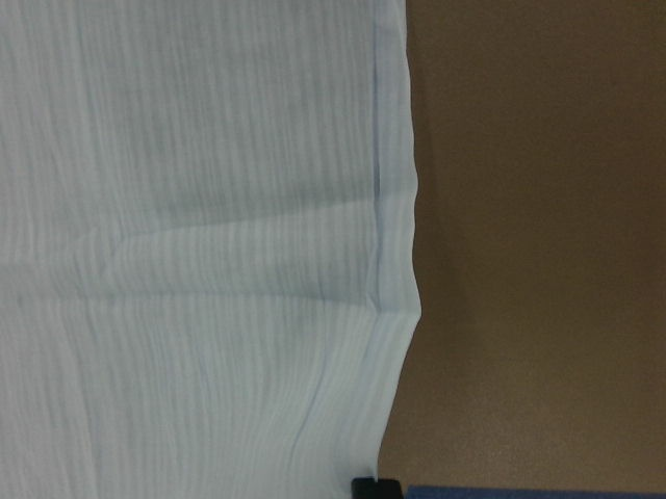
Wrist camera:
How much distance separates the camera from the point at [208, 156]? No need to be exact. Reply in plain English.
The distance from the camera to the point at [208, 156] is 0.20 m.
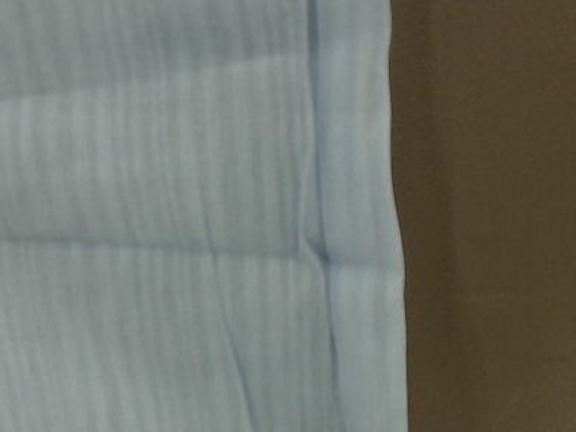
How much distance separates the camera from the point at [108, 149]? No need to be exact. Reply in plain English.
The distance from the camera to the point at [108, 149] is 0.16 m.
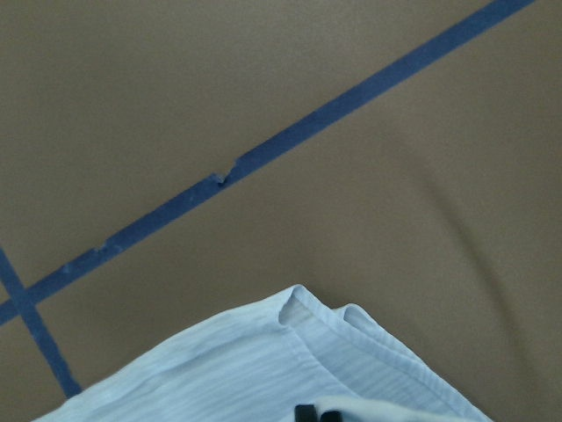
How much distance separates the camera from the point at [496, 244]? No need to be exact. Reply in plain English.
The distance from the camera to the point at [496, 244] is 0.19 m.
